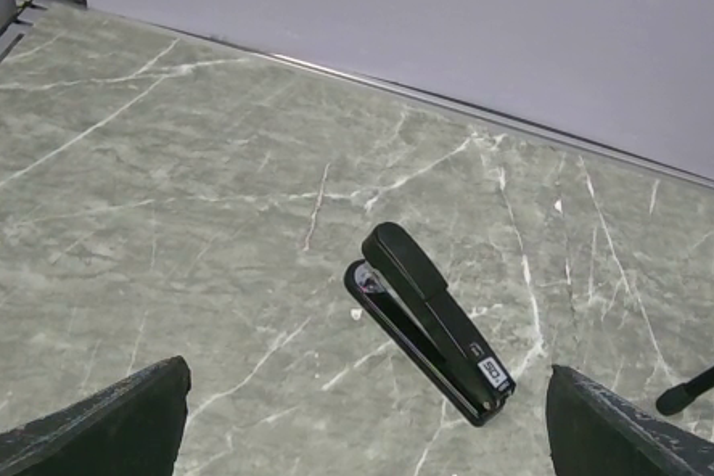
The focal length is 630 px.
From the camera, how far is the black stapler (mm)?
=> 434 mm
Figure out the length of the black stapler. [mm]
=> 144 mm
